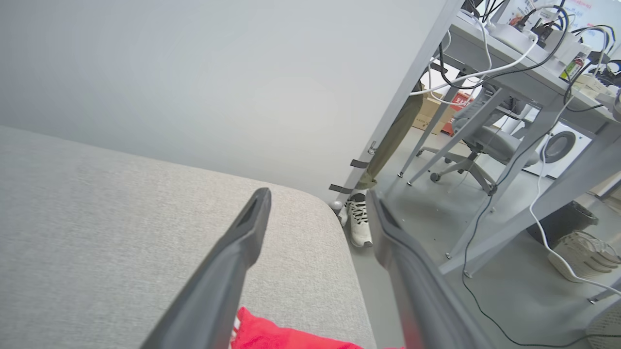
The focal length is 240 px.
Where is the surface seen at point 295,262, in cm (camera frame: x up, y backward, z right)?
(-12.5, -33.2, -2.1)

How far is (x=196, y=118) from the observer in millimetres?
545

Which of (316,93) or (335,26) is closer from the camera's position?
(335,26)

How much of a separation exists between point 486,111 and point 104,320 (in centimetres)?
170.5

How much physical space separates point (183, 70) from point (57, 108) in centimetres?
33.8

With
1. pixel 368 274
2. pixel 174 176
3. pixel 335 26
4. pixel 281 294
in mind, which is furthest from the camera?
pixel 368 274

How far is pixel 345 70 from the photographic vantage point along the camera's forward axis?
483 millimetres

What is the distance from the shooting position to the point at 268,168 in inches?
24.99

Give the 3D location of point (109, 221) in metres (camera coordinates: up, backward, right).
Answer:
(-0.055, -0.269, -0.234)

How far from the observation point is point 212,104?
0.53 metres

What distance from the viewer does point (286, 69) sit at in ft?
1.58

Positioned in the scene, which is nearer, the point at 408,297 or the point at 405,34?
the point at 408,297

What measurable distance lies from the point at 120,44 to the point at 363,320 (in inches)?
25.55

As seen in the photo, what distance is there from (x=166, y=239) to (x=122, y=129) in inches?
17.14

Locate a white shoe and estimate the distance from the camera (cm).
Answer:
[359,223], 87.9 cm

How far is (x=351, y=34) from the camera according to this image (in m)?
0.44

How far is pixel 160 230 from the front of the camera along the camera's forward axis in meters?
0.29

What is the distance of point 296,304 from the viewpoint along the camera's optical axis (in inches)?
11.34
